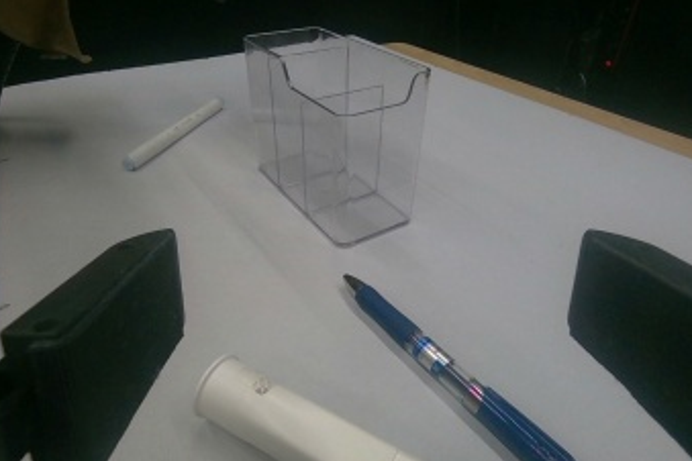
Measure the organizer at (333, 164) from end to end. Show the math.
Physical span ≈ 12.9 cm
Edges: (316, 223), (340, 35)
Span in pixels = sqrt((340 - 316)^2 + (223 - 35)^2) = 190 px
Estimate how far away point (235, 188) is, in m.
0.335
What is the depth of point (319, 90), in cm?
30.8
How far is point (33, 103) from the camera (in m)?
0.480
